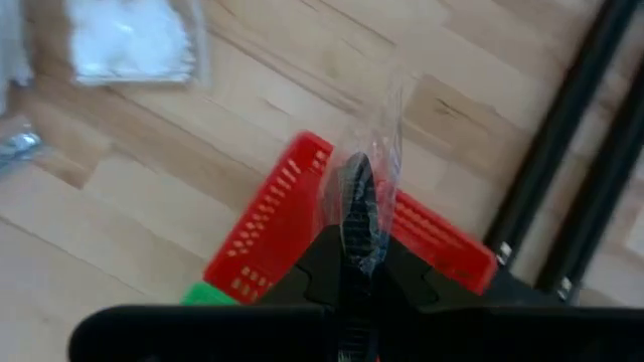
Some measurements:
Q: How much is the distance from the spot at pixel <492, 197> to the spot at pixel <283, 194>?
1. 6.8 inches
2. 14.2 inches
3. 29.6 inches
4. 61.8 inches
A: 1
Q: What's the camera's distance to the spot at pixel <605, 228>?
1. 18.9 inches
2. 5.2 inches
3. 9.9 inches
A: 3
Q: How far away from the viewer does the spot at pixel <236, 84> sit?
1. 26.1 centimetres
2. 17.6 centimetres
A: 1
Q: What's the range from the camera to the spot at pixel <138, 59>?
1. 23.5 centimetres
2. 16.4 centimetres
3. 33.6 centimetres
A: 1
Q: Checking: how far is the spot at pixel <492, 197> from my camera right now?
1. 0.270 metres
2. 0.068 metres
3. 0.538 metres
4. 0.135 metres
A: 1
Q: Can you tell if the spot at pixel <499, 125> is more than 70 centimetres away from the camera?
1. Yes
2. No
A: 2
